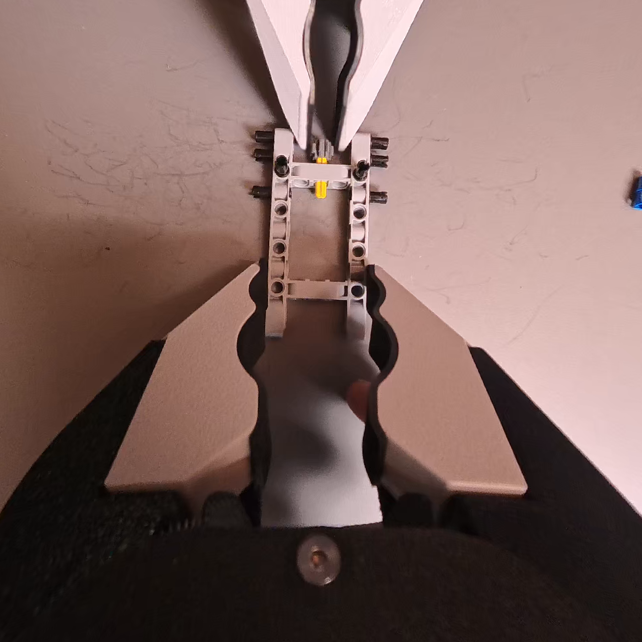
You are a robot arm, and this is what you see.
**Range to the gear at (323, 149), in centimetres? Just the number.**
15.2

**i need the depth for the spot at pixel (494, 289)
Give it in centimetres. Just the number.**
15.9

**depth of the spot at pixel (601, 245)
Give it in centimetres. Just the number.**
16.2

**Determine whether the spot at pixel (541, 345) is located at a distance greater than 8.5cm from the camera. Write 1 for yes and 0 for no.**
1

